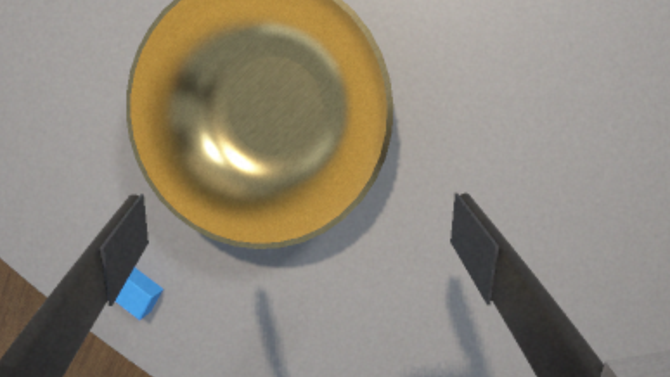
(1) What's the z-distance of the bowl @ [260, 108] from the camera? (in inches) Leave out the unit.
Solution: 12.2
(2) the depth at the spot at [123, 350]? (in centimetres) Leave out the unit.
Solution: 36.5
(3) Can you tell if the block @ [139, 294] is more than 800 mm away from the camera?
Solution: no
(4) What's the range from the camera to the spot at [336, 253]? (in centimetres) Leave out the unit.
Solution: 32.3
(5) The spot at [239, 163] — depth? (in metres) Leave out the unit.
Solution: 0.317
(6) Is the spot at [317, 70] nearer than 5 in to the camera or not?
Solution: no
